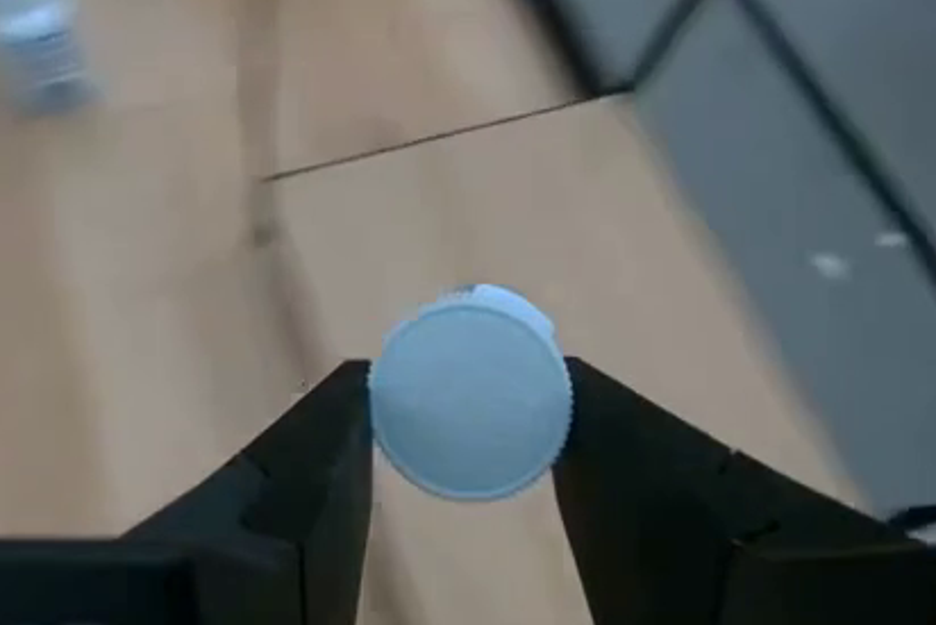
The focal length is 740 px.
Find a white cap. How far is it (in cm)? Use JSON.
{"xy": [471, 394], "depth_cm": 9.4}
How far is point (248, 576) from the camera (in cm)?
4.5
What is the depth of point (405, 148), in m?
0.353
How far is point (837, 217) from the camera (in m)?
1.492
